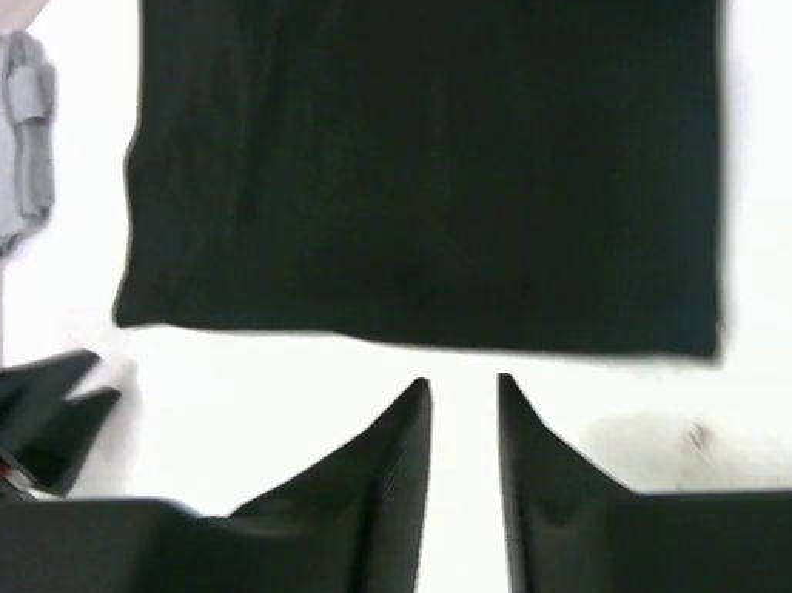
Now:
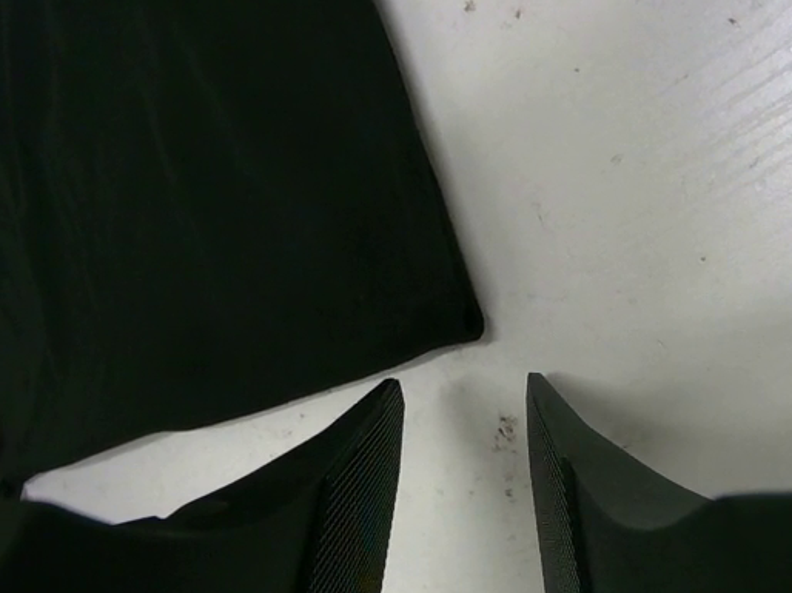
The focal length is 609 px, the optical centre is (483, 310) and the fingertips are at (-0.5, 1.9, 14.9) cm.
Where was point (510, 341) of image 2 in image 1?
[732, 368]
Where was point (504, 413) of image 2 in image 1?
[700, 422]
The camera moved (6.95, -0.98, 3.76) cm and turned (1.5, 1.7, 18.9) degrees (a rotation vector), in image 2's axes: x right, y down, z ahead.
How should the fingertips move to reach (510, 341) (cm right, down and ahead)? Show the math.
In image 1: (732, 368)
Lens distortion: small
Corrected for the turn = (732, 368) rotated by (-1.5, -1.7, -18.9) degrees = (720, 303)
Disparity in x = 720 − 510 = 210 px
Pixels from centre = 720 − 483 = 237 px
Depth = (focal length × move right − pixels from centre × move ahead) / disparity = (609 × 6.95 − 237 × 3.76) / 210 = (4232.55 − 891.12) / 210 = 3341.43 / 210 = 15.9 cm
Right of the camera = (x − centre x) × depth / focal length = (510 − 483) × 15.9 / 609 = 0.7 cm
Down from the camera = (y − centre y) × depth / focal length = (341 − 310) × 15.9 / 609 = 0.8 cm
From the fingertips = (right, down, depth) − fingertips = (0.7, 0.8, 15.9) − (-0.5, 1.9, 14.9) = (1.2, -1.1, 1.0) cm
Between the fingers? maybe
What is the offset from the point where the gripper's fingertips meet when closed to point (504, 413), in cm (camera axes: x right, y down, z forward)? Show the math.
In image 1: (700, 422)
Lens distortion: small
Corrected for the turn = (700, 422) rotated by (-1.5, -1.7, -18.9) degrees = (708, 364)
Disparity in x = 708 − 504 = 204 px
Pixels from centre = 708 − 483 = 225 px
Depth = (focal length × move right − pixels from centre × move ahead) / disparity = (609 × 6.95 − 225 × 3.76) / 204 = (4232.55 − 846) / 204 = 3386.55 / 204 = 16.6 cm
Right of the camera = (x − centre x) × depth / focal length = (504 − 483) × 16.6 / 609 = 0.6 cm
Down from the camera = (y − centre y) × depth / focal length = (413 − 310) × 16.6 / 609 = 2.8 cm
From the fingertips = (right, down, depth) − fingertips = (0.6, 2.8, 16.6) − (-0.5, 1.9, 14.9) = (1.1, 0.9, 1.7) cm
Between the fingers? no
